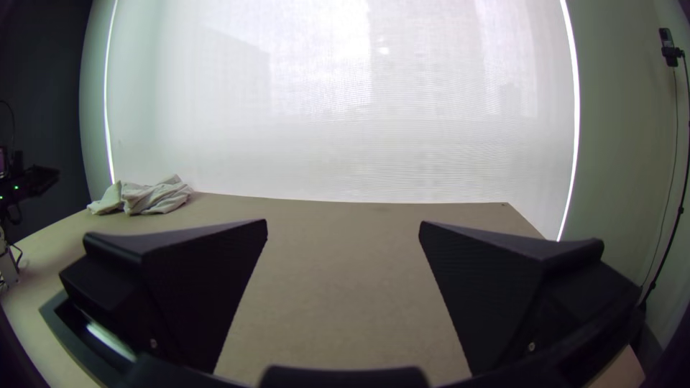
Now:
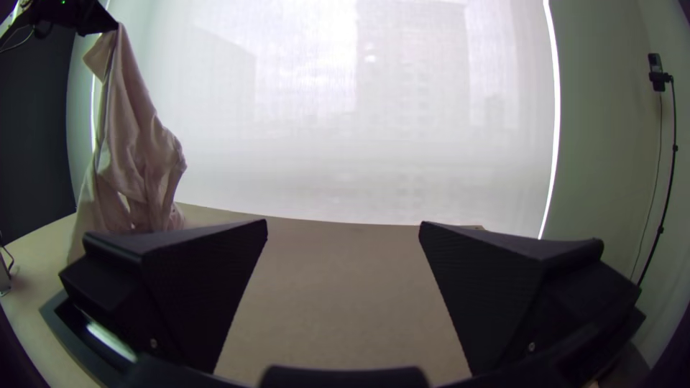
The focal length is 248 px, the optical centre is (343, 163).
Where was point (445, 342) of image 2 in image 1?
hidden
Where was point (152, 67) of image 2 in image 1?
[166, 71]
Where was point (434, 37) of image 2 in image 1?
[446, 26]
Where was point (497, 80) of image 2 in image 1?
[512, 67]
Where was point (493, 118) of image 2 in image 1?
[510, 106]
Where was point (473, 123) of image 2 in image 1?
[491, 111]
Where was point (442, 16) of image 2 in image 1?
[452, 5]
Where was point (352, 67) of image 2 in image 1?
[366, 59]
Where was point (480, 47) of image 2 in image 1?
[492, 35]
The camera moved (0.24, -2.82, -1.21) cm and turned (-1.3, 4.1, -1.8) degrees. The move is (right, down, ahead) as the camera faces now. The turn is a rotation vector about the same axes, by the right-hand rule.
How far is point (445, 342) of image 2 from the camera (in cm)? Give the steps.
Match in image 1: hidden, so can't triangulate
Estimated depth: about 21.8 cm
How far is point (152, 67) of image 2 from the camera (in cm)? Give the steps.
Match in image 1: (166, 71)
Lens distortion: too large to triangulate
Estimated depth: about 63.3 cm
